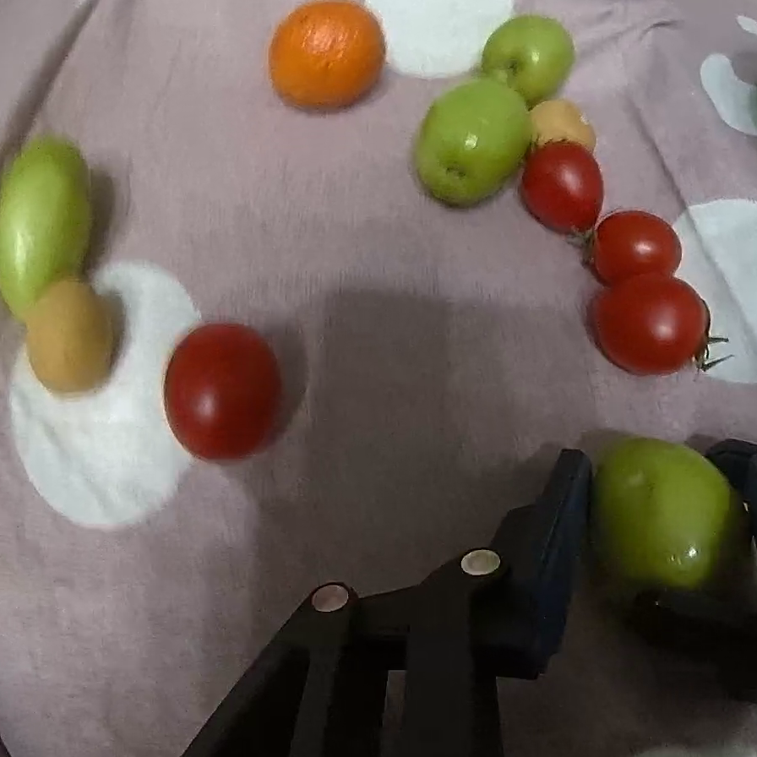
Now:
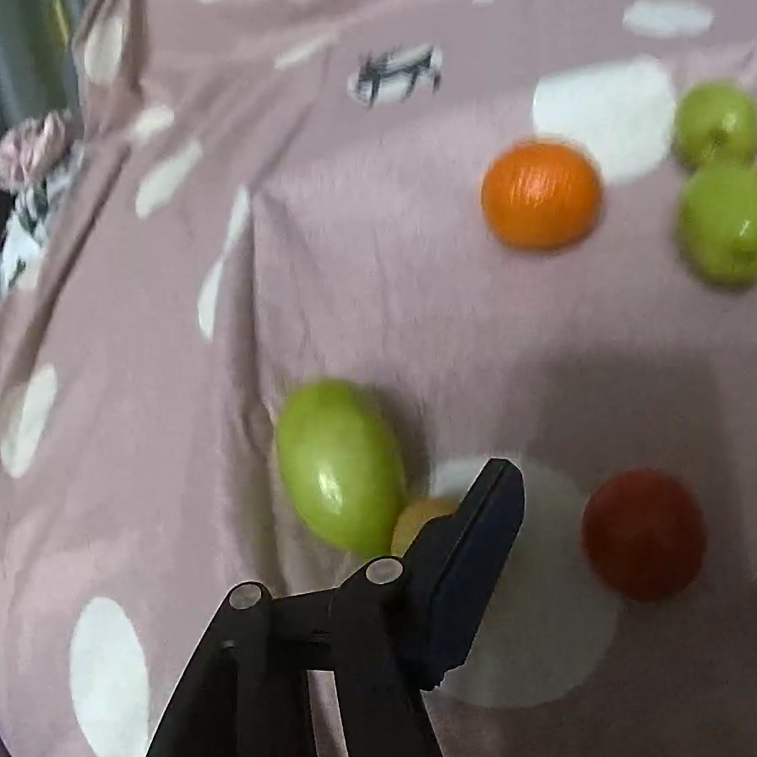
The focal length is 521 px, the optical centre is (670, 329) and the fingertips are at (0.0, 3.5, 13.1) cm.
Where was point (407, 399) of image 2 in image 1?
[123, 196]
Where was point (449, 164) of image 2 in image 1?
[278, 1]
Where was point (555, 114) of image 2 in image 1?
out of view
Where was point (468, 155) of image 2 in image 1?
out of view
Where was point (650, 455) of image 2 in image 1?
[277, 325]
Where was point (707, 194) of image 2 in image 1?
[454, 100]
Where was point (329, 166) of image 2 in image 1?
out of view
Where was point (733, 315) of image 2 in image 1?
[429, 227]
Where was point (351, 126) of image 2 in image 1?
out of view
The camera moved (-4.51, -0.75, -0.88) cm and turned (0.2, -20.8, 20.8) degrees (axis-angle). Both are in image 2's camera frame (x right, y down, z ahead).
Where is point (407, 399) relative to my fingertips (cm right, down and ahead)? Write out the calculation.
In image 1: (123, 196)
Lens distortion: too large to triangulate
Estimated depth ≈ 14.6 cm
Right of the camera ≈ -8.2 cm
Down from the camera ≈ 2.2 cm
From the fingertips = (right, down, depth) - fingertips = (-8.2, 2.2, 14.6) - (0.0, 3.5, 13.1) = (-8.2, -1.3, 1.5) cm
Would closing now pinch that exact spot? no
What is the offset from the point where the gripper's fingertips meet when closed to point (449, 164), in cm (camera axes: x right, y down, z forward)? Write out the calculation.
In image 1: (278, 1)
Lens distortion: too large to triangulate
Estimated depth ≈ 19.3 cm
Right of the camera ≈ -9.1 cm
Down from the camera ≈ -6.8 cm
From the fingertips = (right, down, depth) - fingertips = (-9.1, -6.8, 19.3) - (0.0, 3.5, 13.1) = (-9.1, -10.3, 6.2) cm
Would closing now pinch that exact spot? no
